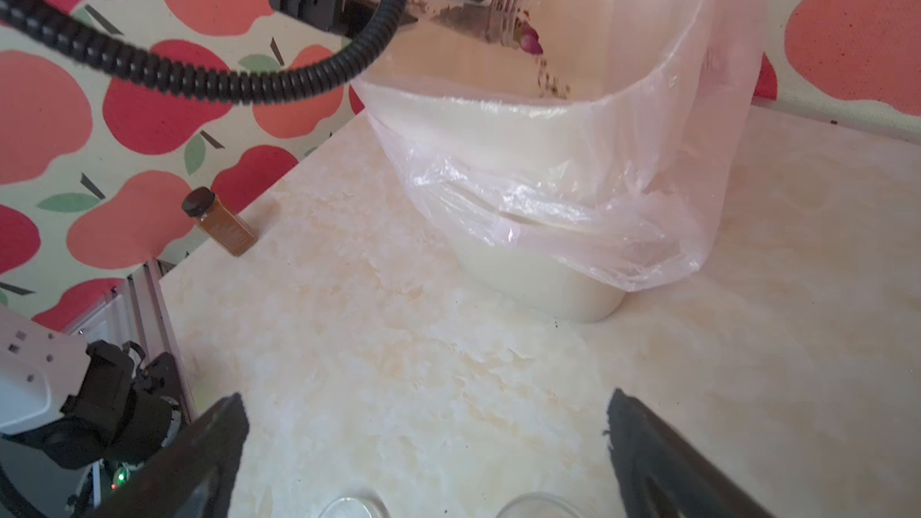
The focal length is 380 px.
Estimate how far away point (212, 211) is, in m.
0.544
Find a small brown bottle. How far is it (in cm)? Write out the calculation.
Position in the image: (203, 206)
Endpoints: (189, 194), (248, 249)
Span in the image = sqrt((248 - 189)^2 + (249 - 194)^2) = 81 px
Real span: about 11.2 cm
Distance = focal length * real span / span in the image = 380 * 11.2 / 81 = 52.5 cm
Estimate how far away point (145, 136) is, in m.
0.587
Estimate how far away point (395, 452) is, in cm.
35.8
